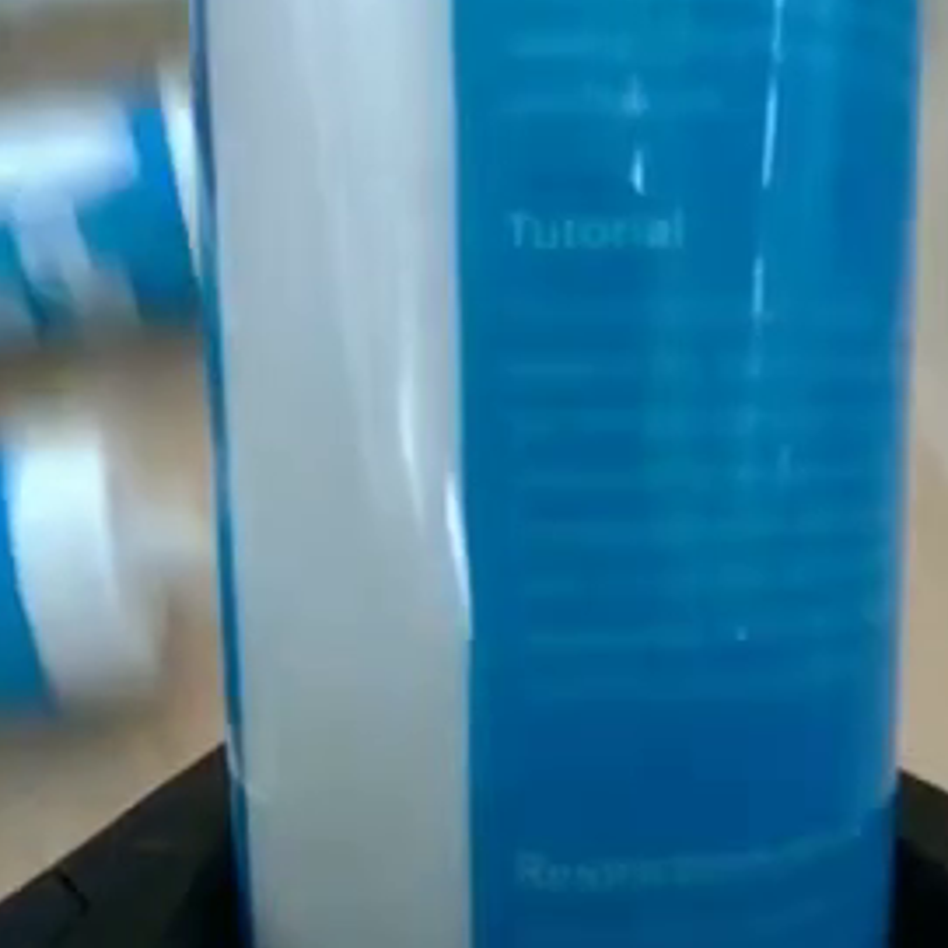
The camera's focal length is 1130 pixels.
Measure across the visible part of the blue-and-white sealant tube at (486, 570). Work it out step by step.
Physical size ~ 4.1 cm
Edge pixels: (222, 570), (897, 570)
Apparent size = 897 - 222 = 675 px
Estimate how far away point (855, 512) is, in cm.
6.6
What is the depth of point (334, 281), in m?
0.063
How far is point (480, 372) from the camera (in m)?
0.062
